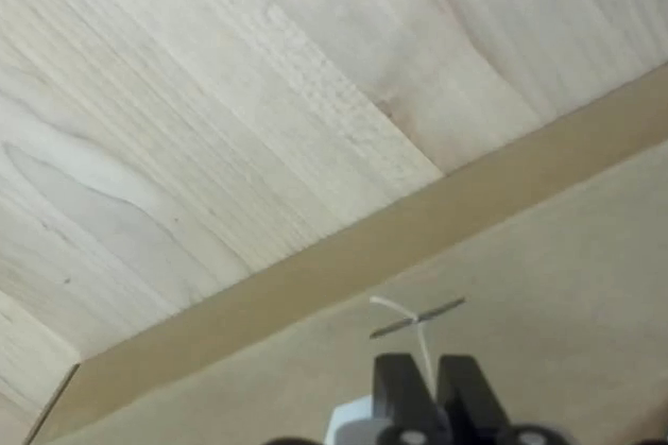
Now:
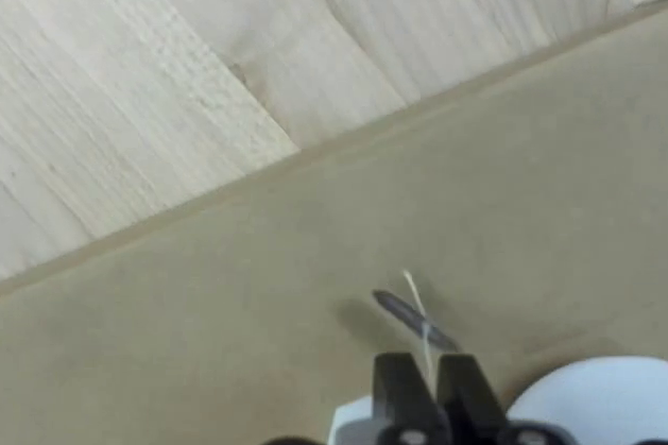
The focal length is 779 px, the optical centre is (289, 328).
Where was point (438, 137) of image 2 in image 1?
[621, 187]
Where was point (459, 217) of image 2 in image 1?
[639, 254]
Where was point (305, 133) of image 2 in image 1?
[447, 158]
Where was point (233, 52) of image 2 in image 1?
[379, 89]
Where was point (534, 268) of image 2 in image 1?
out of view
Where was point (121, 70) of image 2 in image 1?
[274, 116]
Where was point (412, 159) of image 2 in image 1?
[598, 208]
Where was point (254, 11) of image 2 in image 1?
[398, 50]
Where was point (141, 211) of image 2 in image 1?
[296, 243]
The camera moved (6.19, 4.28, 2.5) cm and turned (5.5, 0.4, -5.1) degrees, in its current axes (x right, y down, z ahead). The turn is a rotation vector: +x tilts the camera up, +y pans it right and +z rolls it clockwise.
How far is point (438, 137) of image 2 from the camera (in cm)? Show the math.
Match in image 1: (621, 187)
Lens distortion: small
Without the rotation = (621, 187) rotated by (-5.5, -0.4, 5.1) degrees = (619, 293)
Disparity in x = 619 - 438 = 181 px
Pixels from centre = 619 - 289 = 330 px
Depth = (focal length * move right - pixels from centre * move ahead) / disparity = (779 * 6.19 - 330 * 2.5) / 181 = (4822.01 - 825) / 181 = 3997.01 / 181 = 22.1 cm
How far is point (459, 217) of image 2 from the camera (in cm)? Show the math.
Match in image 1: (639, 254)
Lens distortion: small
Without the rotation = (639, 254) rotated by (-5.5, -0.4, 5.1) degrees = (633, 360)
Disparity in x = 633 - 459 = 174 px
Pixels from centre = 633 - 289 = 344 px
Depth = (focal length * move right - pixels from centre * move ahead) / disparity = (779 * 6.19 - 344 * 2.5) / 174 = (4822.01 - 860) / 174 = 3962.01 / 174 = 22.8 cm
